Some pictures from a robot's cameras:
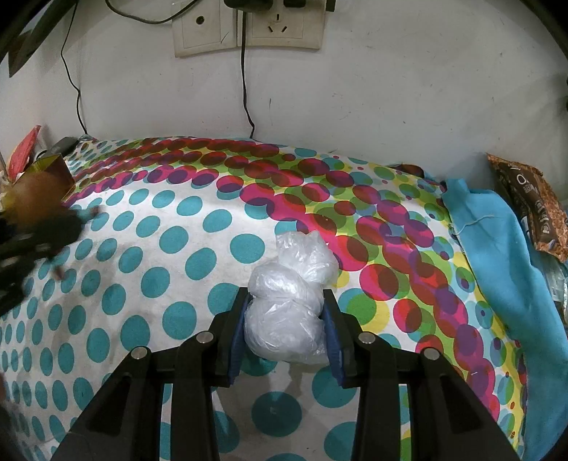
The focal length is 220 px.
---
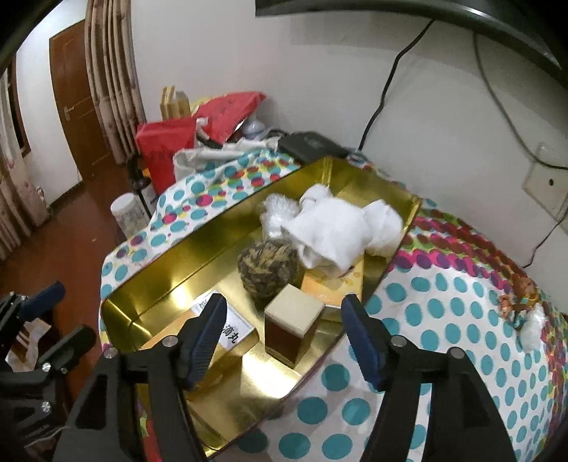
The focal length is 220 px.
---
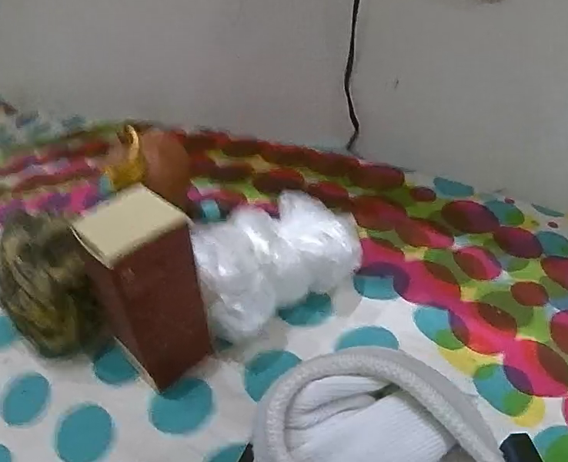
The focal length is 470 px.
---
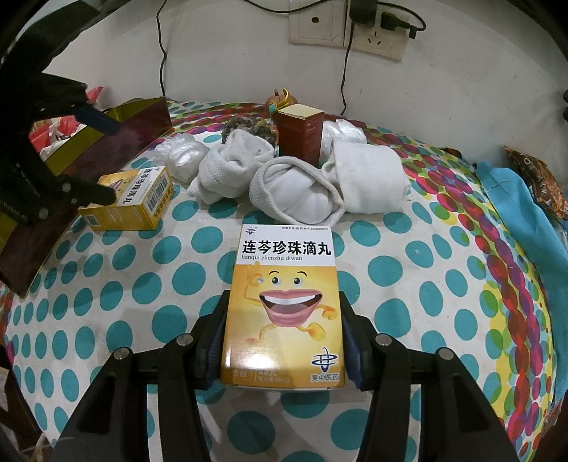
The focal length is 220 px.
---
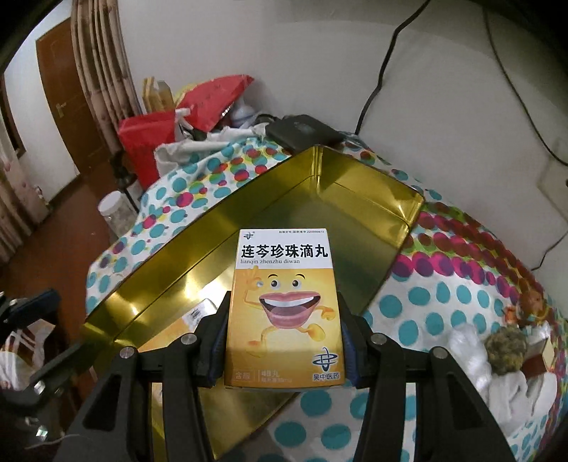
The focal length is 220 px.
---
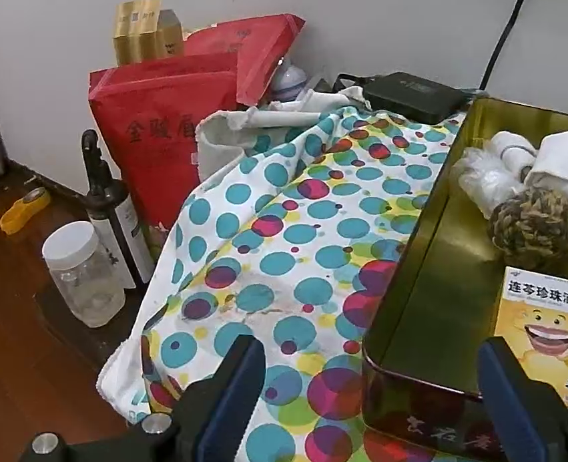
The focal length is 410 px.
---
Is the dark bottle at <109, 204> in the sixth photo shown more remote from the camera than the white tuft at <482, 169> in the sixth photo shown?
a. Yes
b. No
a. Yes
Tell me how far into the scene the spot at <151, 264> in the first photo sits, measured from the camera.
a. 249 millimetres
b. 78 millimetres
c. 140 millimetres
c. 140 millimetres
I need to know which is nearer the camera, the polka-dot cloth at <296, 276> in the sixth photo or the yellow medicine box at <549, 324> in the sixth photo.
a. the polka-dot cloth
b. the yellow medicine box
b. the yellow medicine box
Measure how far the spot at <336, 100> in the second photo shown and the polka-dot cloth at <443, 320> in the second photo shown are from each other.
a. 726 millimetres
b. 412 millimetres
b. 412 millimetres
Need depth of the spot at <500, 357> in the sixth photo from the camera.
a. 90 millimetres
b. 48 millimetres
a. 90 millimetres
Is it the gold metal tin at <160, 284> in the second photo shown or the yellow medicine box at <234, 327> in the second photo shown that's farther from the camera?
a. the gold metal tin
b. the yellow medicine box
a. the gold metal tin
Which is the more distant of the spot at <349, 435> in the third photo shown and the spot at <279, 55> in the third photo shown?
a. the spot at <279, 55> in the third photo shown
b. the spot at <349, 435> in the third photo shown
a. the spot at <279, 55> in the third photo shown
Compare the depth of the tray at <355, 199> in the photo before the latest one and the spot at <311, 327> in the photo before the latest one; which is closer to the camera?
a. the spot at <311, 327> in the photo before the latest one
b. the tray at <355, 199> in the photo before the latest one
a. the spot at <311, 327> in the photo before the latest one
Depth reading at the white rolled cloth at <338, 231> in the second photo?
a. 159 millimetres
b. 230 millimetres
a. 159 millimetres
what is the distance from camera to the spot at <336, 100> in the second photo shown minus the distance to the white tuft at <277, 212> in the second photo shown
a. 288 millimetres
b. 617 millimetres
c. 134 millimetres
c. 134 millimetres
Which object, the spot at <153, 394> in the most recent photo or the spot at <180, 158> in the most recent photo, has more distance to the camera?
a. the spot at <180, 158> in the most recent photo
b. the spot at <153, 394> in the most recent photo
a. the spot at <180, 158> in the most recent photo
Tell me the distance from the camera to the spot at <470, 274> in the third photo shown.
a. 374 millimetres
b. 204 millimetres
b. 204 millimetres
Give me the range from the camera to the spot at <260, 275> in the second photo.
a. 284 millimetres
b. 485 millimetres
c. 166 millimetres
c. 166 millimetres
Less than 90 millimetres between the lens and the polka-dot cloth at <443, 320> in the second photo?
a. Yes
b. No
b. No
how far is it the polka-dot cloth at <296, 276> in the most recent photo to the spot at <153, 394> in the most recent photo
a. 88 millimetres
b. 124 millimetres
b. 124 millimetres
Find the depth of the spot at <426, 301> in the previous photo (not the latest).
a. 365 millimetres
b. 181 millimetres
b. 181 millimetres
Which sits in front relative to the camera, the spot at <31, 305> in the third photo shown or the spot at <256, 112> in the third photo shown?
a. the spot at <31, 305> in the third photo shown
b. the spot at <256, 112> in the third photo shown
a. the spot at <31, 305> in the third photo shown
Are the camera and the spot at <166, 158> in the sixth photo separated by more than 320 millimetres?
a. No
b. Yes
b. Yes
